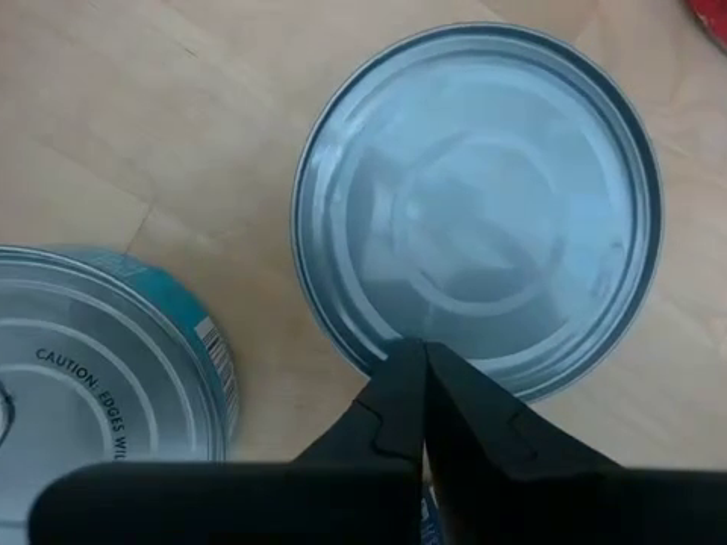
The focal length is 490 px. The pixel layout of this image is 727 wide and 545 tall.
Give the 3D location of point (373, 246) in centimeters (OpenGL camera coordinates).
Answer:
(0.3, 0.7, -12.5)

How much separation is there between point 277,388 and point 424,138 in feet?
0.257

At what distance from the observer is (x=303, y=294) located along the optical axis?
13.6 cm

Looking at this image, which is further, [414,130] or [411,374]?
[414,130]

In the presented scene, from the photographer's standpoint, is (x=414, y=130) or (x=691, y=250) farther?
(x=691, y=250)

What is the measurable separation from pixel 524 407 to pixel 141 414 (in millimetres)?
81

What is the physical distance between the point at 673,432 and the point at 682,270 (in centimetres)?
5.4

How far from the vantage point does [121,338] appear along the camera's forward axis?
104 mm

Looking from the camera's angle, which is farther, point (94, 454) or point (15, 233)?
point (15, 233)

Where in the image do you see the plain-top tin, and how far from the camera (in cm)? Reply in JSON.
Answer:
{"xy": [477, 205], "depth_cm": 12.3}

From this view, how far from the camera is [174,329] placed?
0.355 feet

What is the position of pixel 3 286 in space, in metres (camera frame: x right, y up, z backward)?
(-0.072, -0.003, -0.100)

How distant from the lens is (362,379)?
0.141 metres

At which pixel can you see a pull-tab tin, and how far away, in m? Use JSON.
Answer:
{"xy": [38, 377], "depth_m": 0.103}

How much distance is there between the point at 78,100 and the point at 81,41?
14 millimetres

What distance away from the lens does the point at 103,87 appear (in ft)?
0.413

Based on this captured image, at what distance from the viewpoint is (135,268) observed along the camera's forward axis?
0.393ft

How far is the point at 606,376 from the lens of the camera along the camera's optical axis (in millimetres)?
151

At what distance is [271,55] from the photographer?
12.9 cm
